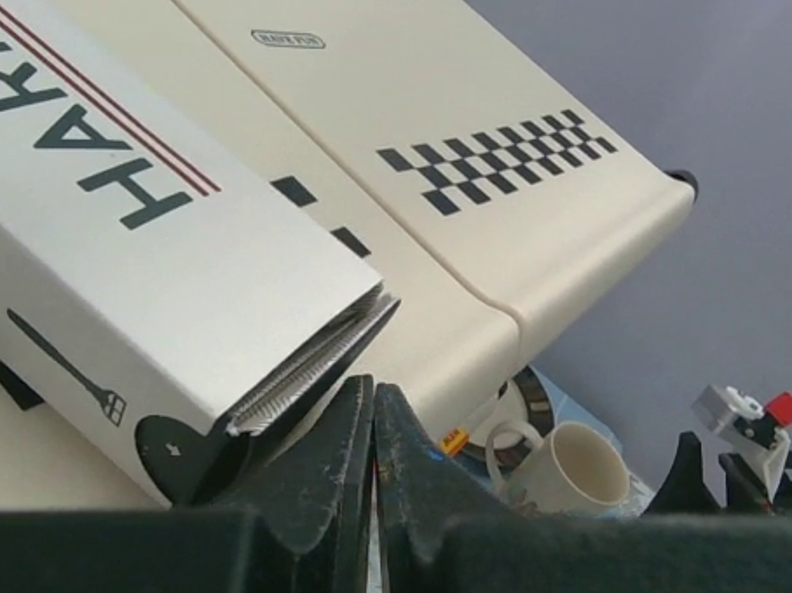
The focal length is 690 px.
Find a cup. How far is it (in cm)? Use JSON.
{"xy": [573, 471], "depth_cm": 68.7}
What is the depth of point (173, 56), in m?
0.228
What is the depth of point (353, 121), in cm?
25.8
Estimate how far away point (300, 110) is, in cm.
24.6
